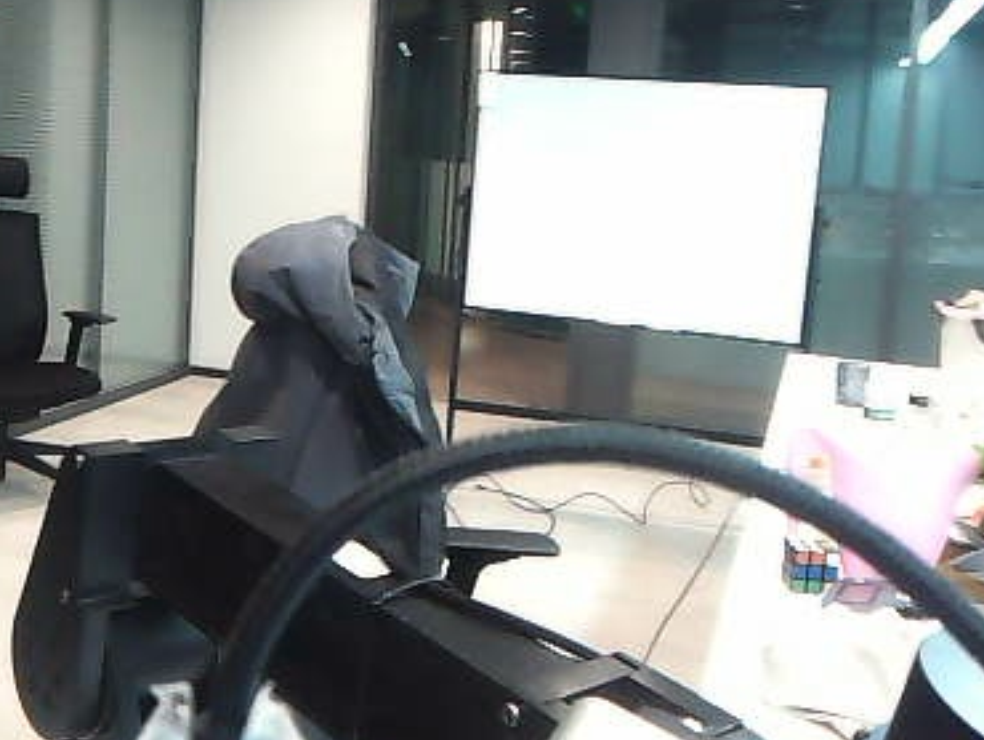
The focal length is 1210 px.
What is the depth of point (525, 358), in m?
4.548
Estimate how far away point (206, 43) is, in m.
5.054
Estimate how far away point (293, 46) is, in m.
4.892
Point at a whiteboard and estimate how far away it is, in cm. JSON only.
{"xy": [634, 203], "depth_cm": 296.2}
